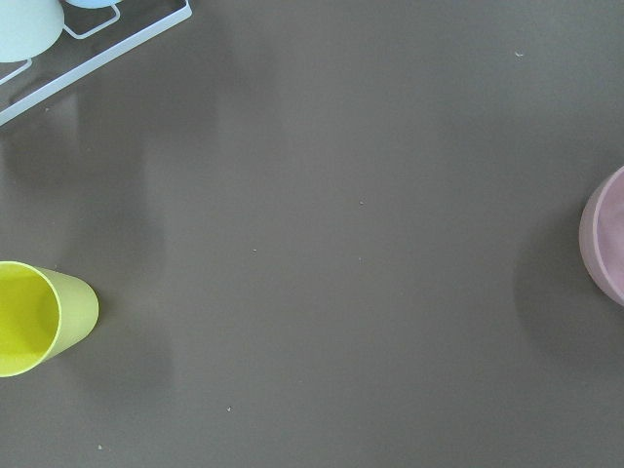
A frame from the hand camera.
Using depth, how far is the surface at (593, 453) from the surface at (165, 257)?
39.3 cm
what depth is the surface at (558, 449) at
37.6 cm
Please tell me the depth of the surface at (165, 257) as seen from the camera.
37.9 cm
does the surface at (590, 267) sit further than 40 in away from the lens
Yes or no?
no
